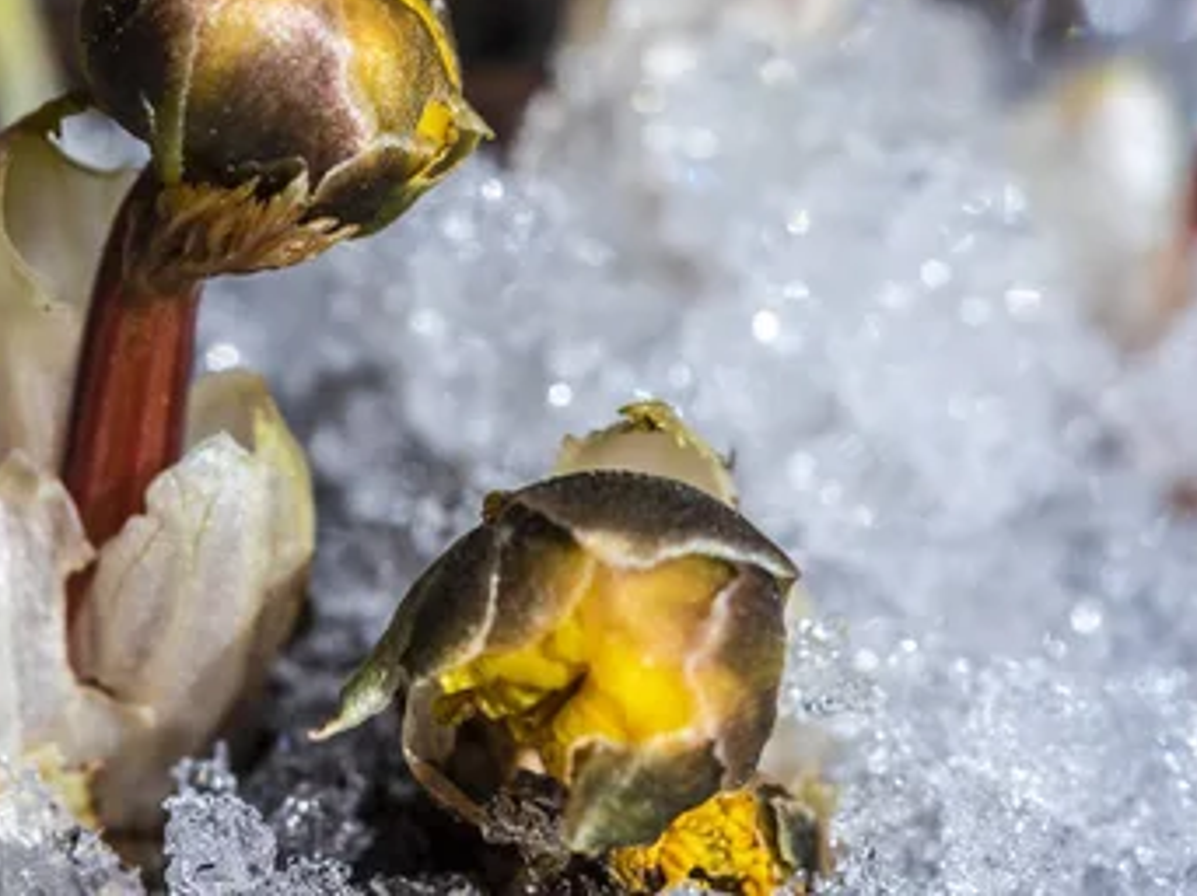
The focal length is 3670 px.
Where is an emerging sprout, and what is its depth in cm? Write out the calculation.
Location: (33, 551)
Edge pixels: (68, 103), (103, 824)
Span in pixels = sqrt((103 - 68)^2 + (824 - 103)^2) = 722 px
True span ≈ 2.3 cm
Depth = focal length * true span / span in pixels = 3670 * 2.3 / 722 = 11.7 cm
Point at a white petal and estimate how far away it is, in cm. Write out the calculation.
Location: (197, 589)
Edge pixels: (120, 827), (264, 386)
Span in pixels = sqrt((264 - 120)^2 + (827 - 386)^2) = 464 px
True span ≈ 1.5 cm
Depth = focal length * true span / span in pixels = 3670 * 1.5 / 464 = 11.9 cm
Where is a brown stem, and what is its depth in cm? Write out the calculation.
Location: (127, 383)
Edge pixels: (99, 544), (148, 183)
Span in pixels = sqrt((148 - 99)^2 + (544 - 183)^2) = 364 px
True span ≈ 1.2 cm
Depth = focal length * true span / span in pixels = 3670 * 1.2 / 364 = 12.1 cm
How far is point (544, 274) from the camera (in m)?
0.14
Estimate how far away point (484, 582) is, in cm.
10.6
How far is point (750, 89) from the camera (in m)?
0.14
